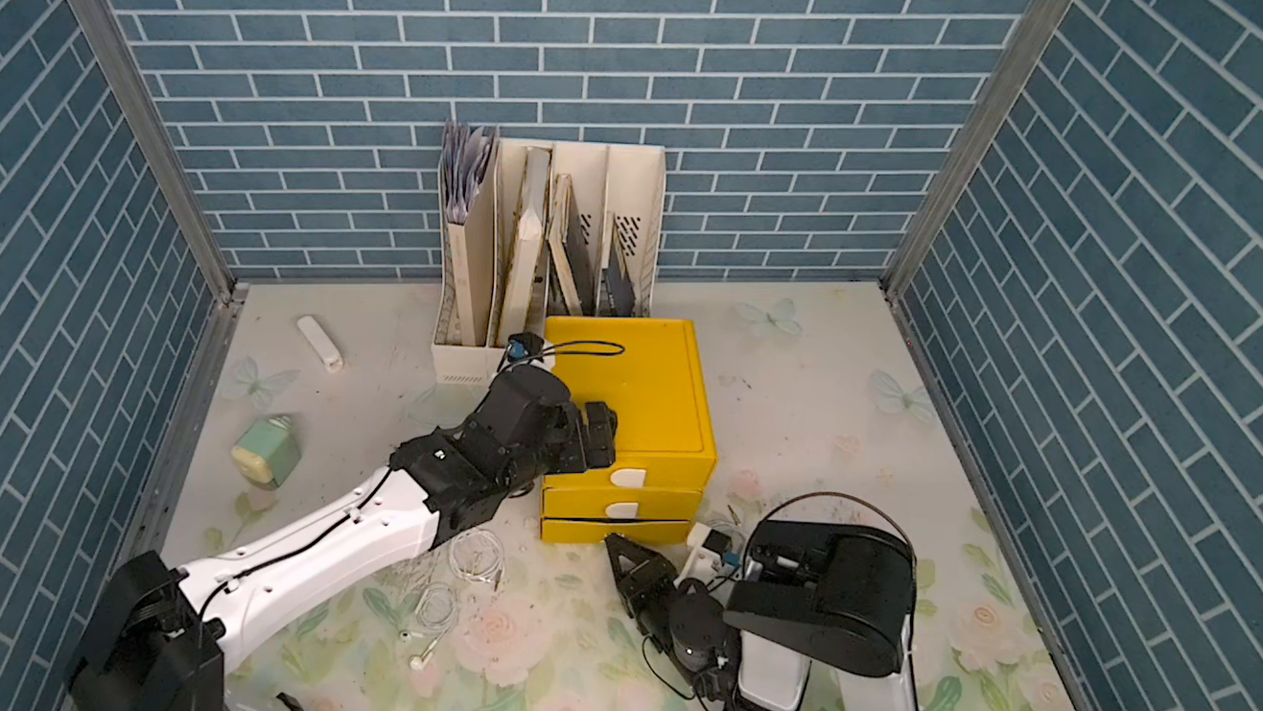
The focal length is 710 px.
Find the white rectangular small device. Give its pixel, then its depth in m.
(331, 359), 1.095 m
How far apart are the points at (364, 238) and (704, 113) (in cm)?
58.6
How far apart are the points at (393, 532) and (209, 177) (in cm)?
82.1
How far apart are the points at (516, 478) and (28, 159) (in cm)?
65.8
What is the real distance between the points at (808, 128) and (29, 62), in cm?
100.9
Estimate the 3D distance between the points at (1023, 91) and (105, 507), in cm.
135.2
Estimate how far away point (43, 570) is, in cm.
81.1
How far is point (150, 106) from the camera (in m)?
0.996
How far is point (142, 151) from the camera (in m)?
1.029
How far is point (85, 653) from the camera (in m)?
0.447
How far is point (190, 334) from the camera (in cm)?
118.3
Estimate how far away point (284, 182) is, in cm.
111.7
